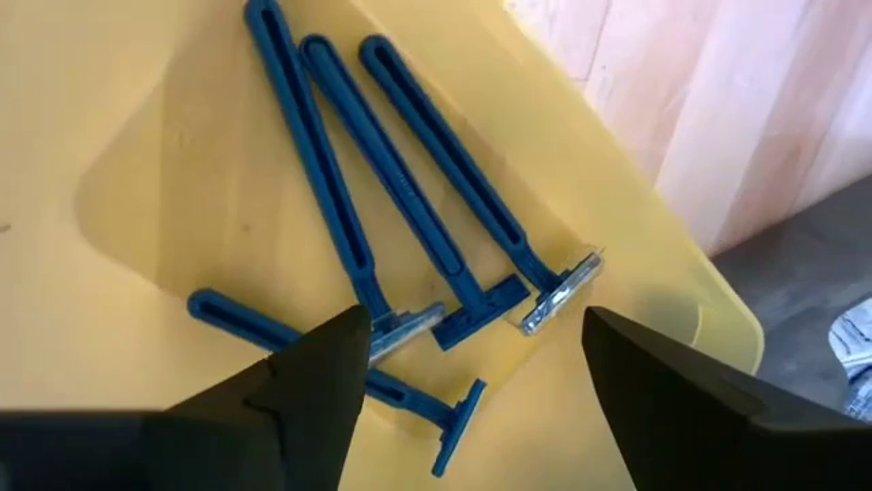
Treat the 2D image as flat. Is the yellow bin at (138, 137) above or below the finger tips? above
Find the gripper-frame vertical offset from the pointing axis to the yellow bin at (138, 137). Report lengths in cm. up: 4.1
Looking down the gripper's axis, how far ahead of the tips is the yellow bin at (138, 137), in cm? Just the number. 3.7
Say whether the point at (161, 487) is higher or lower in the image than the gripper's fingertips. lower
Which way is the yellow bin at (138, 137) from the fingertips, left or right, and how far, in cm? left: 9.9
